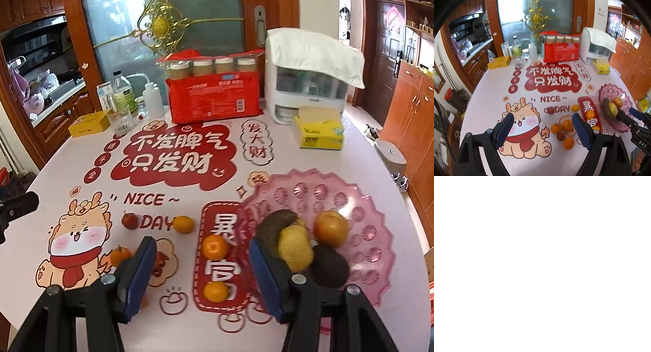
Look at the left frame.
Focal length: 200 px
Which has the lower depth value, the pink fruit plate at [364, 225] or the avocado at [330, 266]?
avocado
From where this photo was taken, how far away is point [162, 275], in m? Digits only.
0.283
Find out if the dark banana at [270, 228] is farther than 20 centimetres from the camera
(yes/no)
yes
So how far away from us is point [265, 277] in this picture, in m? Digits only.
0.081
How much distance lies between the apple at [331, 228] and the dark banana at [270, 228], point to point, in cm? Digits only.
9.9
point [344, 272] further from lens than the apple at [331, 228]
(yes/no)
no
